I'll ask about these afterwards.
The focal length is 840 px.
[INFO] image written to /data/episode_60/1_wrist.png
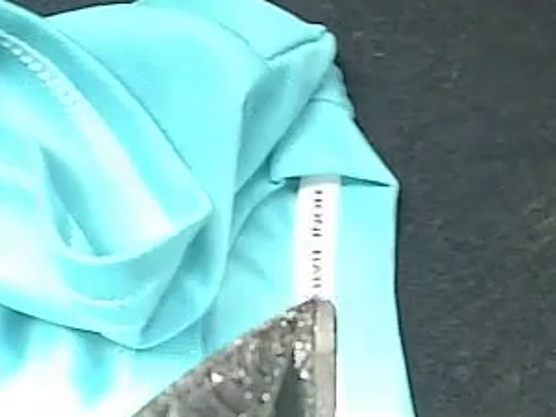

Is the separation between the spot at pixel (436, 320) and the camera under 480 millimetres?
yep
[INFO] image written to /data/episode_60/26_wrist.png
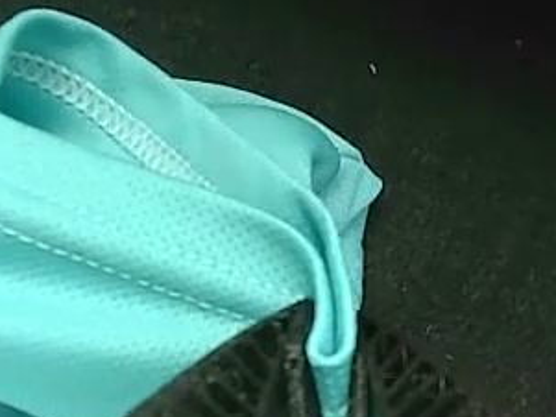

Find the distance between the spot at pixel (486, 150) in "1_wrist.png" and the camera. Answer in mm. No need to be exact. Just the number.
213
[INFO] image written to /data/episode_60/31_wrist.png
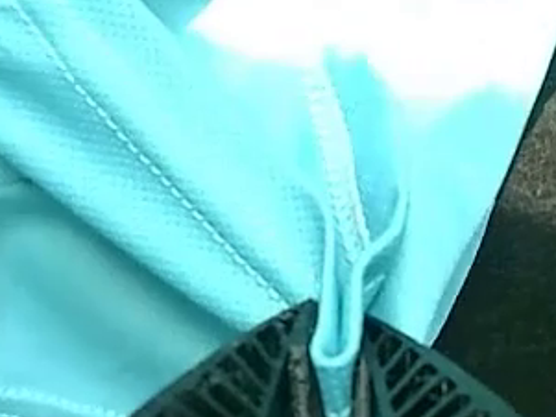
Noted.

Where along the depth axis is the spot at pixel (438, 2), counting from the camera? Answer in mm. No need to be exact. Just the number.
165
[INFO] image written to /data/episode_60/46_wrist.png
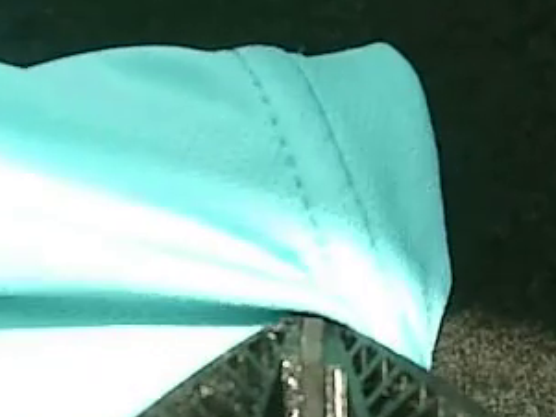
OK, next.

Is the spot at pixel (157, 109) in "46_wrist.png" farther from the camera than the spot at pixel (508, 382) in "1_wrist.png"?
nope
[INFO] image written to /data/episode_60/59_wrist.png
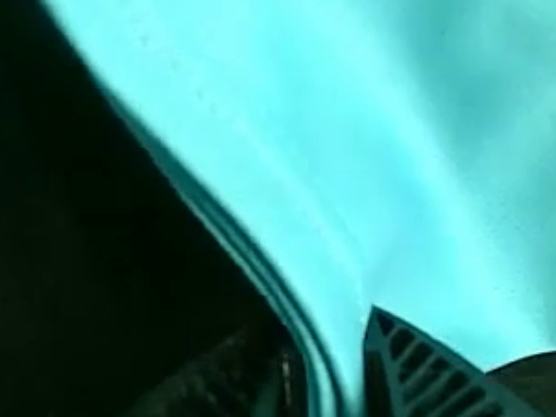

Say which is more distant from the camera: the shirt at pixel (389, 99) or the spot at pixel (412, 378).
shirt at pixel (389, 99)
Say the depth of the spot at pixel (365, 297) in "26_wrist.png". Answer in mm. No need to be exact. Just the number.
189
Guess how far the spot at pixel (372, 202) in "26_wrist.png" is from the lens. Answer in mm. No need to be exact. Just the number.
193
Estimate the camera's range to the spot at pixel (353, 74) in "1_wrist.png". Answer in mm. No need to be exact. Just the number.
216
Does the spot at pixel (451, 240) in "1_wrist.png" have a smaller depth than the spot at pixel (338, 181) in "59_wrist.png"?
nope
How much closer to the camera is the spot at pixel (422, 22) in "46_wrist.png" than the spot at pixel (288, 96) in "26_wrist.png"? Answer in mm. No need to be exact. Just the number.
57
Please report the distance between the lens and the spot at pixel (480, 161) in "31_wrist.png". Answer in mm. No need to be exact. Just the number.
157
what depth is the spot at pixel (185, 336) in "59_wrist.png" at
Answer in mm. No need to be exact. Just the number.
160
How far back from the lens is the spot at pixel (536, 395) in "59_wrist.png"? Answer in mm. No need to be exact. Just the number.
175
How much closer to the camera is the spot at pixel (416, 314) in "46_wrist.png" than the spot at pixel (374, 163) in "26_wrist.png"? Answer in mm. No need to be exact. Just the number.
66
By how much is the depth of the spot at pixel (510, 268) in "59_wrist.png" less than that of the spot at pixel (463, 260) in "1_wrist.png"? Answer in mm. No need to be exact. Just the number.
66
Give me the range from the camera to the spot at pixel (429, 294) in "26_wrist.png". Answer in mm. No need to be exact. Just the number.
191
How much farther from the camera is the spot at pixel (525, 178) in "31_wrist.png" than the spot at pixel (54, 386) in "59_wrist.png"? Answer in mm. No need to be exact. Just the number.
28
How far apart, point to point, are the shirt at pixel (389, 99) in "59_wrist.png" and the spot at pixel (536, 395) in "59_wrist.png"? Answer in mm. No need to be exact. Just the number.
77
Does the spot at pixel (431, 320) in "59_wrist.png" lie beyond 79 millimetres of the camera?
yep
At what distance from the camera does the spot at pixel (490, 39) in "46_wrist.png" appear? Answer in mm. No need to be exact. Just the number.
139
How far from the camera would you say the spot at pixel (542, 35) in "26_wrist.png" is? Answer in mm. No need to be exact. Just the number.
203
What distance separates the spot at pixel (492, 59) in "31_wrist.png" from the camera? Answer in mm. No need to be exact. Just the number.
160
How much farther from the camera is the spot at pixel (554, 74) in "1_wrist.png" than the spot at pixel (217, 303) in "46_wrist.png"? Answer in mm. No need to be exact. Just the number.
82
